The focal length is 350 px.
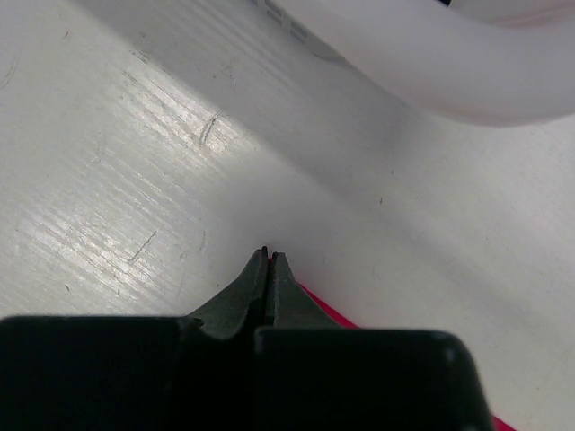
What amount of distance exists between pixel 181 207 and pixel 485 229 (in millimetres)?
142

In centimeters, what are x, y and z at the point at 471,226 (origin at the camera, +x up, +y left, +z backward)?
(-0.4, -8.9, -16.7)

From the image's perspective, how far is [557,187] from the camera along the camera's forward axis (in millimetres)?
172

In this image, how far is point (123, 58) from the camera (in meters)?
0.137

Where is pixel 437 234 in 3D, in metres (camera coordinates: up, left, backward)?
(-0.008, -0.071, -0.165)

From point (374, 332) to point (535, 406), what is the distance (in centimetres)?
21.4

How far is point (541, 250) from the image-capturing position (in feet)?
0.572

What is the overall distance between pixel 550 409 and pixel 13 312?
0.263m

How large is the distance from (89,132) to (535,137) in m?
0.200

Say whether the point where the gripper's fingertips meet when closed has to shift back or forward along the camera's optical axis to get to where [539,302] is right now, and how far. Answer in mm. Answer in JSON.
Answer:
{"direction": "forward", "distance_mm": 28}

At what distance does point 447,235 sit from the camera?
0.166 m

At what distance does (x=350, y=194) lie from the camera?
0.157 m

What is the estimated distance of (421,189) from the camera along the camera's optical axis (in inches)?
6.36

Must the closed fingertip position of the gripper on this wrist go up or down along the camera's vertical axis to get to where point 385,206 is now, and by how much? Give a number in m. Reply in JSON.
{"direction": "up", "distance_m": 0.023}

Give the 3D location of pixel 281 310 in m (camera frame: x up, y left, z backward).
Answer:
(-0.022, 0.001, -0.085)

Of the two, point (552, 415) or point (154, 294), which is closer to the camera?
point (154, 294)

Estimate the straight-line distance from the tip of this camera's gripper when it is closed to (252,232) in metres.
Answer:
0.015

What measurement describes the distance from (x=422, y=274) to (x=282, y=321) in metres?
0.111

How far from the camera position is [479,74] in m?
0.050

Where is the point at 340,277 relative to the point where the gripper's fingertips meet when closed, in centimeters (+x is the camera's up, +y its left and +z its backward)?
(-0.9, -3.1, -1.1)

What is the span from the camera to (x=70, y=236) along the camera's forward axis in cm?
14.1

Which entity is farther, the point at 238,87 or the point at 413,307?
the point at 413,307

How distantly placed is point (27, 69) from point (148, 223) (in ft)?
0.240

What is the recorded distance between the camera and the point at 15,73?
13.2cm
